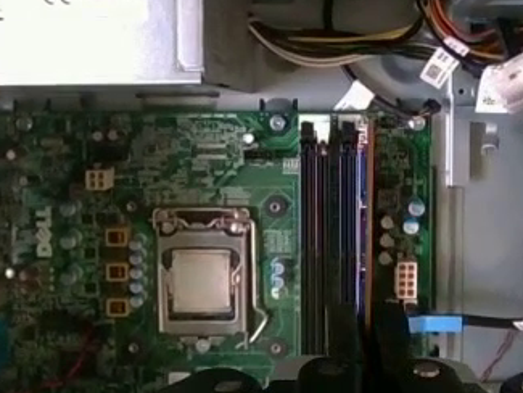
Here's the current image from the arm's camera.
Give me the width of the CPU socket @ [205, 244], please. about 0.047 meters
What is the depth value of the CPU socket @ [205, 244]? about 0.329 meters
